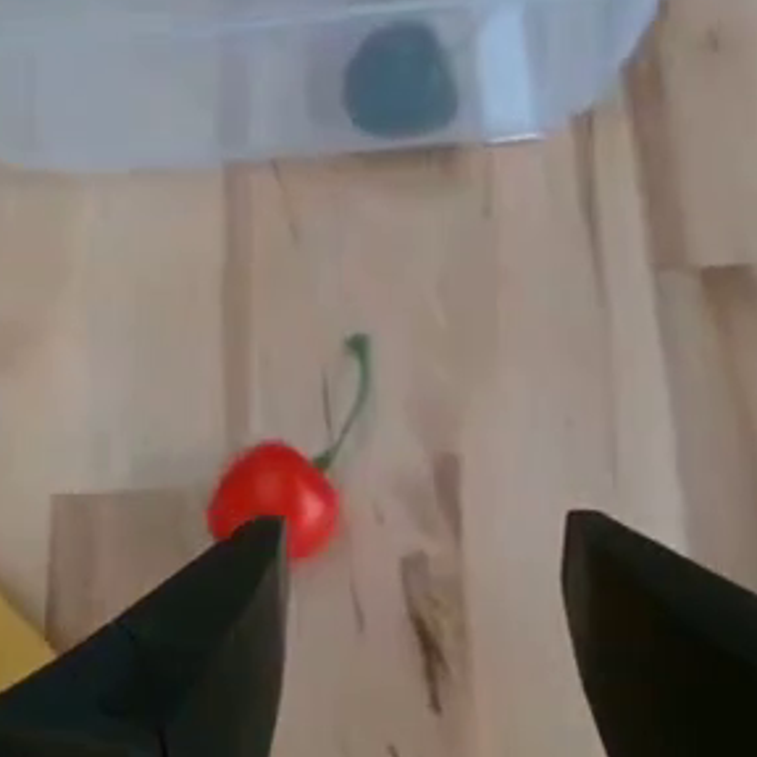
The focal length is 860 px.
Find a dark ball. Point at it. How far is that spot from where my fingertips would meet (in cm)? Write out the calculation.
Where the fingertips would meet: pixel (436, 550), depth ≈ 10.9 cm
Dark ball: pixel (395, 80), depth ≈ 16.7 cm
Forward = object depth - fingertip depth = 16.7 - 10.9 = 5.8 cm
Right of the fingertips ≈ -0.2 cm
Down from the fingertips ≈ -8.2 cm
Distance = √(forward² + right² + down²) = √(5.8² + (-0.2)² + (-8.2)²) = 10.0 cm
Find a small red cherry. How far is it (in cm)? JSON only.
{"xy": [274, 495], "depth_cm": 16.0}
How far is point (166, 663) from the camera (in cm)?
6.7
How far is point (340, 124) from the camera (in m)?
0.185
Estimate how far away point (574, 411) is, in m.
0.179
